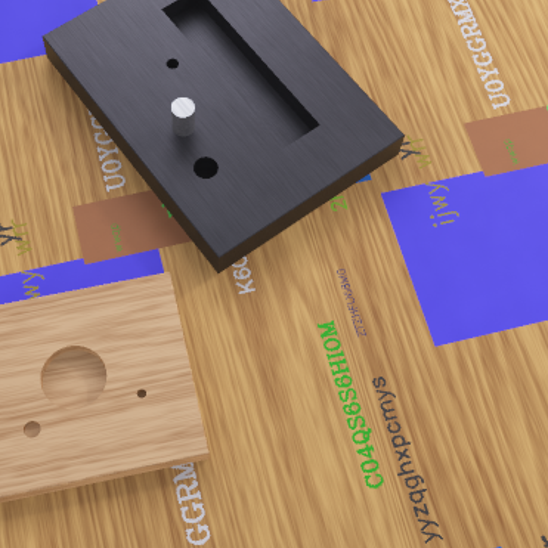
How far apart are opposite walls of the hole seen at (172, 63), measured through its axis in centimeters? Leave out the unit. 0.7
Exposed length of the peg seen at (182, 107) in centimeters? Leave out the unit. 1.8
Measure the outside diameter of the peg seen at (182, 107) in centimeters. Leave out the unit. 1.2
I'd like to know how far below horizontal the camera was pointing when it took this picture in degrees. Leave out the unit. 66
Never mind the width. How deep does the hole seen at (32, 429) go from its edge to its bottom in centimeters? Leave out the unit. 0.3
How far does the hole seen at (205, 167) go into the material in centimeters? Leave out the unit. 1.2
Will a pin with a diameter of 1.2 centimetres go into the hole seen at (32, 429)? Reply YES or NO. NO.
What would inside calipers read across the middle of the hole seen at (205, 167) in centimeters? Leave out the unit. 1.3
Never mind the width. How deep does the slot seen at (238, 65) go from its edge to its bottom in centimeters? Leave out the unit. 1.3
